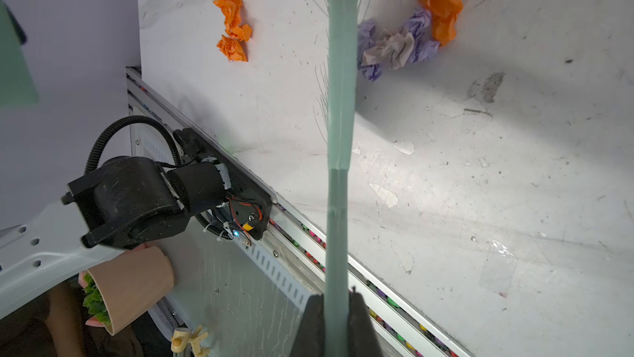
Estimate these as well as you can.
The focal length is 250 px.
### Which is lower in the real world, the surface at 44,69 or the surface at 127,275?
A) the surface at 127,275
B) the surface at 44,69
A

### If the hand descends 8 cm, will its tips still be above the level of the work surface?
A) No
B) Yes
B

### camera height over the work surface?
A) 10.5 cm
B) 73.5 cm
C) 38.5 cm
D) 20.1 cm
D

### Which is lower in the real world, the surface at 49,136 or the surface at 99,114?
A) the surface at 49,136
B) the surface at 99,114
B

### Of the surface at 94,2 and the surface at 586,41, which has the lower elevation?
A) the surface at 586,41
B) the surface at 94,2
A

